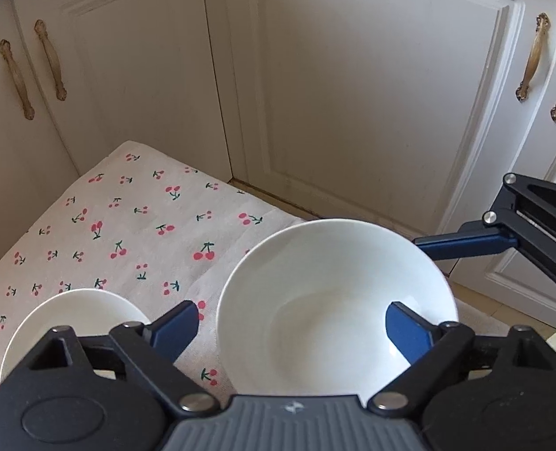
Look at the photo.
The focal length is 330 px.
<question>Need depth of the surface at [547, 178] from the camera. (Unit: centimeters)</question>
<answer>It's roughly 39 centimeters from the lens.</answer>
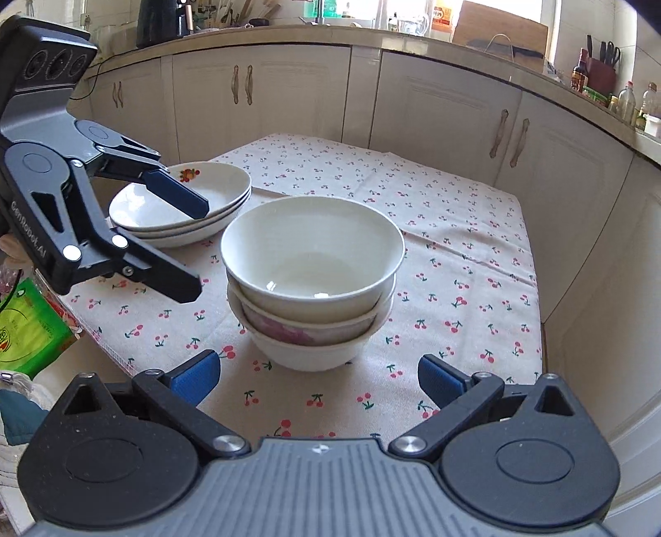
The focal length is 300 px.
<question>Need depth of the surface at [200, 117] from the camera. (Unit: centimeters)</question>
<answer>It's roughly 100 centimeters from the lens.</answer>
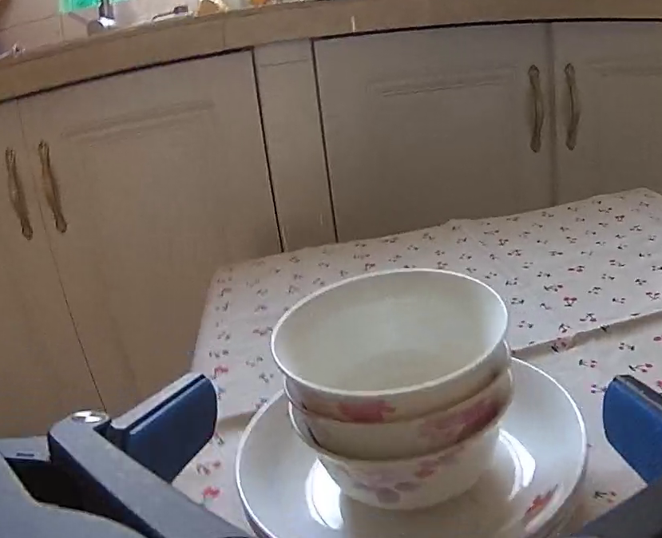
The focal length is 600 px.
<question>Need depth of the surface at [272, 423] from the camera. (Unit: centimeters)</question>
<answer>It's roughly 34 centimeters from the lens.</answer>
